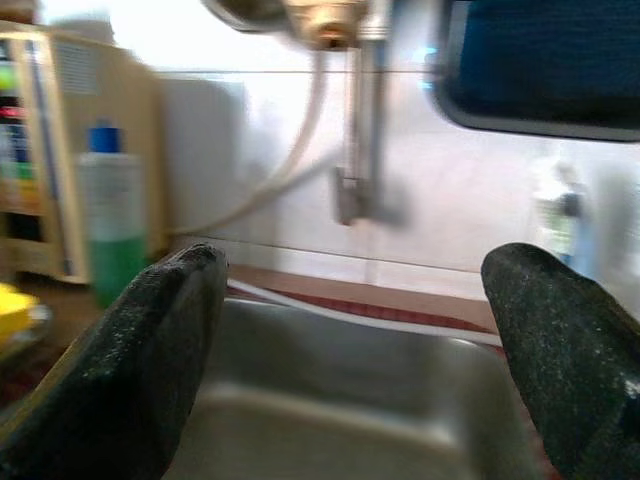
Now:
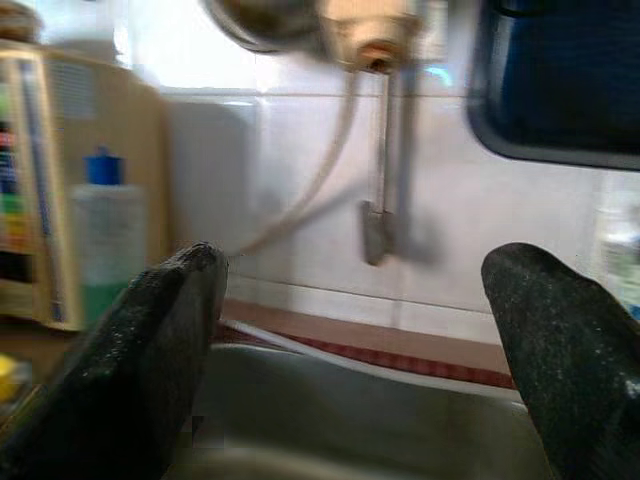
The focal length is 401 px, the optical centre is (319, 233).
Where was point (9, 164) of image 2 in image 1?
[20, 135]
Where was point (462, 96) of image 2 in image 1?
[426, 71]
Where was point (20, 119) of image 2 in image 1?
[29, 94]
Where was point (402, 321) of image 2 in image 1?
[376, 278]
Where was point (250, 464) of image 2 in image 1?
[240, 401]
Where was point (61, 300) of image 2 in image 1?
[71, 257]
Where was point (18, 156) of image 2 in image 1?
[28, 128]
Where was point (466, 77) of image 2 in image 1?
[429, 54]
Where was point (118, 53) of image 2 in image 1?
[112, 33]
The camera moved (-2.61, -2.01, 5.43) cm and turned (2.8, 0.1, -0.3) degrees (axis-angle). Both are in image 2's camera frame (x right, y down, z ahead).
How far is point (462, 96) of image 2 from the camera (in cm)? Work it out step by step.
Match in image 1: (426, 71)
Lens distortion: small
With the camera's turn undone = (426, 71) rotated by (-2.8, -0.1, 0.3) degrees = (424, 94)
Shift in x = 424 − 462 = -38 px
Pixels from centre = 424 − 319 = 105 px
Depth = (focal length × move right − pixels from centre × move ahead) ÷ shift = (401 × (-2.61) − 105 × 5.43) ÷ (-38) = (-1046.61 − 570.15) ÷ (-38) = -1616.76 ÷ (-38) = 42.5 cm
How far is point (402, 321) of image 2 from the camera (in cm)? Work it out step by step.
Match in image 1: (376, 278)
Lens distortion: small
With the camera's turn undone = (376, 278) rotated by (-2.8, -0.1, 0.3) degrees = (375, 298)
Shift in x = 375 − 402 = -27 px
Pixels from centre = 375 − 319 = 56 px
Depth = (focal length × move right − pixels from centre × move ahead) ÷ shift = (401 × (-2.61) − 56 × 5.43) ÷ (-27) = (-1046.61 − 304.08) ÷ (-27) = -1350.69 ÷ (-27) = 50.0 cm
